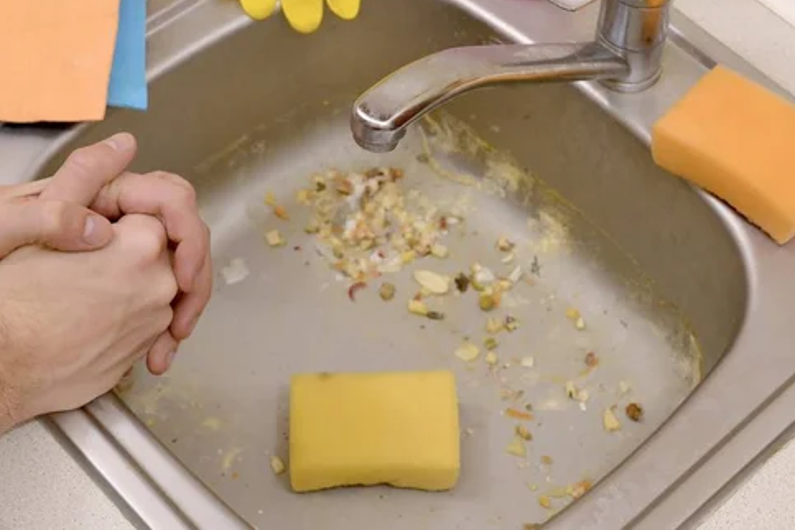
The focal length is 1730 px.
<question>distance from the orange sponge located at (754,152) to the faucet spout located at (466,76), in cm? Format: JSON</question>
<answer>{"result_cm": 15.8}</answer>
<question>distance from the spot at (425,432) to the chrome faucet located at (598,60), in cm? Format: JSON</question>
<answer>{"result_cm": 20.9}</answer>
<question>distance from the spot at (341,231) to the spot at (613,22), in cm? Format: JSON</question>
<answer>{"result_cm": 20.9}</answer>
